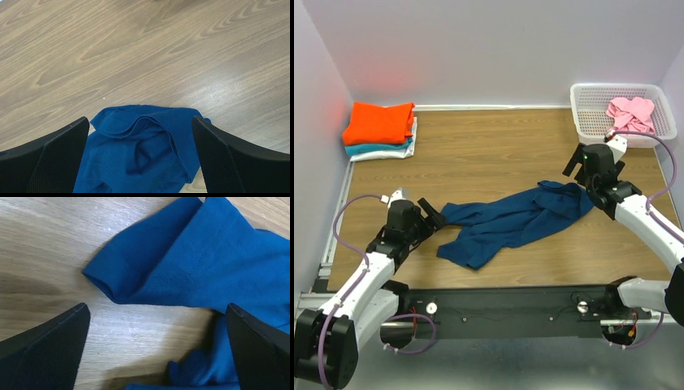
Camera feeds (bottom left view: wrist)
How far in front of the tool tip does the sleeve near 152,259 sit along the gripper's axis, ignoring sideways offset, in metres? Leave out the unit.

0.039

